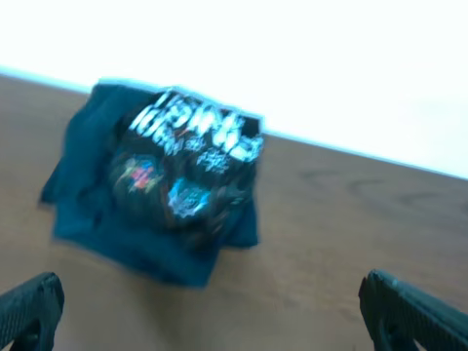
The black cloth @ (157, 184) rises 5.3 in from the tabletop.
